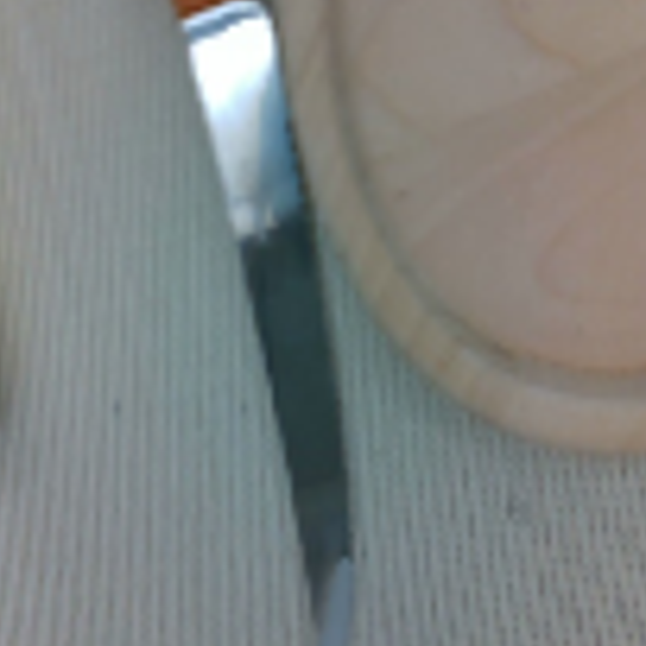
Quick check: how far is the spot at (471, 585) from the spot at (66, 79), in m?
0.131
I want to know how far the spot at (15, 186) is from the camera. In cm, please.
16.9
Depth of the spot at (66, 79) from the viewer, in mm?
164
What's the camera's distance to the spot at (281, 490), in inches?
7.4
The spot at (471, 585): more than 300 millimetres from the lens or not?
No.
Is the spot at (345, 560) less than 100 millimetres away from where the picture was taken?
No.
